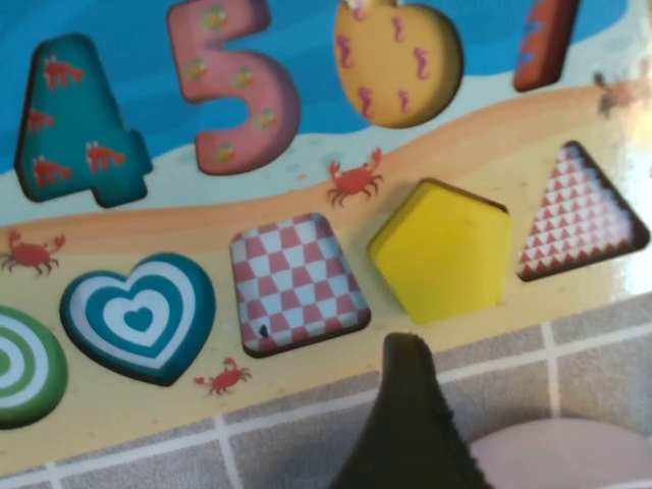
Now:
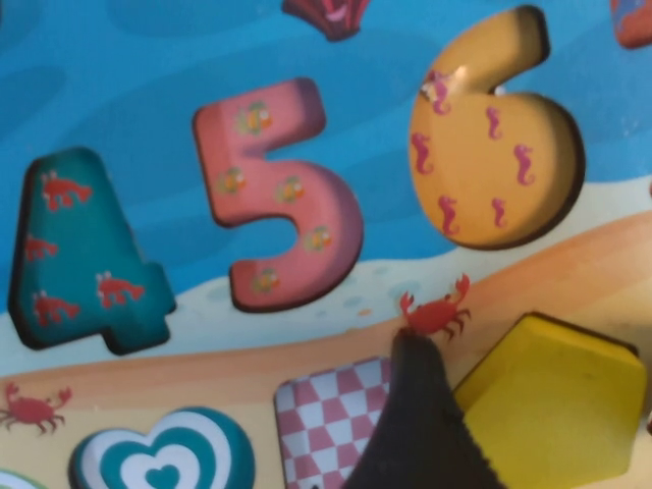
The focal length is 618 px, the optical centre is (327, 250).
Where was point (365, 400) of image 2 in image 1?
[302, 247]
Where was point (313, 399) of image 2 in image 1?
[261, 246]
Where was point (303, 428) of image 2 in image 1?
[253, 271]
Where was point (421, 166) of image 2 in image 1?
[344, 62]
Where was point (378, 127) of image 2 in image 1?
[312, 27]
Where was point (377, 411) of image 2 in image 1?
[311, 259]
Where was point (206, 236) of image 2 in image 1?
[177, 111]
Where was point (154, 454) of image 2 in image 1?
[132, 293]
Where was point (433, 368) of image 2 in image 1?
on the gripper
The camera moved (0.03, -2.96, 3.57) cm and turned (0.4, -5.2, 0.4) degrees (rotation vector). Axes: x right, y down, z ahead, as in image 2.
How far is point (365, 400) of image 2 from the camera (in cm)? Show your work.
Match in image 1: (302, 247)
Lens distortion: small
Without the rotation = (302, 247) rotated by (-0.4, 5.2, -0.4) degrees = (358, 251)
Parallax in y = 251 - 400 = -149 px
Pixels from centre = 251 - 250 = 1 px
Depth = (focal length × move down - pixels from centre × move ahead) / parallax = (618 × (-2.96) - 1 × 3.57) / (-149) = (-1829.28 - 3.57) / (-149) = -1832.85 / (-149) = 12.3 cm
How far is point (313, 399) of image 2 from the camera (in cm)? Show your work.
Match in image 1: (261, 246)
Lens distortion: small
Without the rotation = (261, 246) rotated by (-0.4, 5.2, -0.4) degrees = (317, 251)
Parallax in y = 251 - 399 = -148 px
Pixels from centre = 251 - 250 = 1 px
Depth = (focal length × move down - pixels from centre × move ahead) / parallax = (618 × (-2.96) - 1 × 3.57) / (-148) = (-1829.28 - 3.57) / (-148) = -1832.85 / (-148) = 12.4 cm
